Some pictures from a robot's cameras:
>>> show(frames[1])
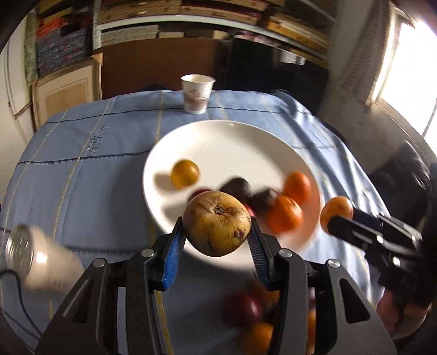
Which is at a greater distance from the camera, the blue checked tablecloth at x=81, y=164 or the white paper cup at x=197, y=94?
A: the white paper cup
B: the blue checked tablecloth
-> A
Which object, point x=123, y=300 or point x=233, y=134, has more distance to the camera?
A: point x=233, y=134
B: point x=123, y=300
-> A
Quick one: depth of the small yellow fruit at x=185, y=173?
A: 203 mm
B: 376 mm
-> A
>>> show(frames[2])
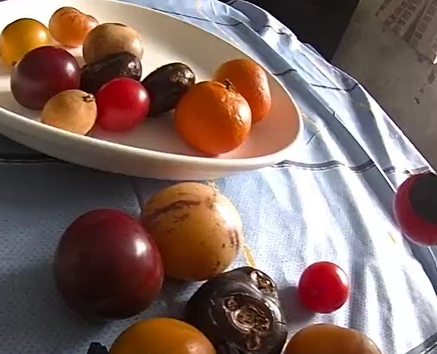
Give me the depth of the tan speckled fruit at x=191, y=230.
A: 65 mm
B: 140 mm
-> B
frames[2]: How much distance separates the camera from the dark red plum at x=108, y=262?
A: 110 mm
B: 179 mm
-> A
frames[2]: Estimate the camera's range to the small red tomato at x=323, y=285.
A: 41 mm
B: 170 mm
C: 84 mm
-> B
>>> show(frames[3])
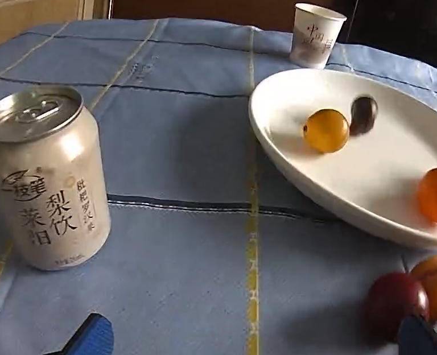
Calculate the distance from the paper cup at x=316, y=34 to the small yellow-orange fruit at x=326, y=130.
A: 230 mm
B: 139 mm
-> A
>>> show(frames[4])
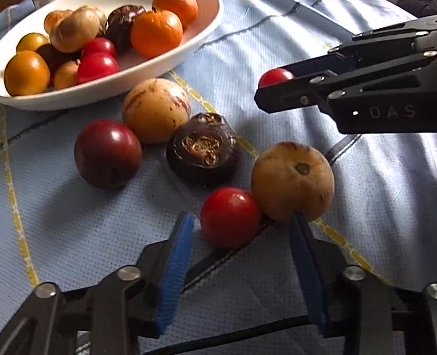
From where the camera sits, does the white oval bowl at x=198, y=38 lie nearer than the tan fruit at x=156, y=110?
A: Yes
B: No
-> B
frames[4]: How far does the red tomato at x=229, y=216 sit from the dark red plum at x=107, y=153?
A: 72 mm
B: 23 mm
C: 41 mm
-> A
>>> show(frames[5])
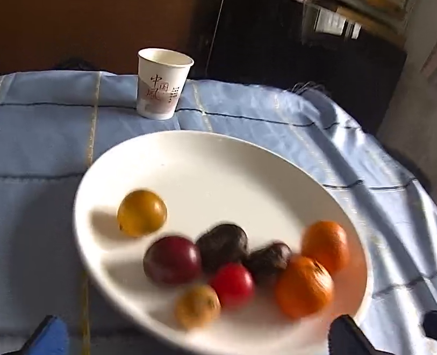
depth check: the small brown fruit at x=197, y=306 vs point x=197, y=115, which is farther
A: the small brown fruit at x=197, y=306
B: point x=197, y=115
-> B
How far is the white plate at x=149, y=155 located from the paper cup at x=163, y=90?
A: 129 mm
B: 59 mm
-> A
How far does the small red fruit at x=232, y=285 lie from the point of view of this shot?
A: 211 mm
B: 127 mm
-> A
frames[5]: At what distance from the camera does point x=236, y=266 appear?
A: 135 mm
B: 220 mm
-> B
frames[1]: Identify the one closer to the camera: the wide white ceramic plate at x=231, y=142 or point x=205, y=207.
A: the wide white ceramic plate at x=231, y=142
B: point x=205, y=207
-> B
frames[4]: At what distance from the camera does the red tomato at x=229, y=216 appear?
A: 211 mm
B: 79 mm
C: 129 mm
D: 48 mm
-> C
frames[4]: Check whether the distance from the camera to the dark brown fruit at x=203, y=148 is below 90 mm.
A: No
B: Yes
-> A
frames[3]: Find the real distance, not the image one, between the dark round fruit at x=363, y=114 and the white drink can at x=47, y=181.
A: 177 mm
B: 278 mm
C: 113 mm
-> B
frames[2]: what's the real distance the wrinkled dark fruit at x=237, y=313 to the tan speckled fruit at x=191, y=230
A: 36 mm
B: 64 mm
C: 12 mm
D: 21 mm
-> A
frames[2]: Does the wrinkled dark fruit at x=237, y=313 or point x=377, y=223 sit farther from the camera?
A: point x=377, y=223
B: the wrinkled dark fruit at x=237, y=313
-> A
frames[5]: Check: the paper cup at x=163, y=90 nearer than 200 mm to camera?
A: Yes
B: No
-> B
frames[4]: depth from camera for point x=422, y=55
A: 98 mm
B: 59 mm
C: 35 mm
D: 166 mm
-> A
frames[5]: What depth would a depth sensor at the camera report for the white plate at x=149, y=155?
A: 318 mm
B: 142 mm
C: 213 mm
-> A
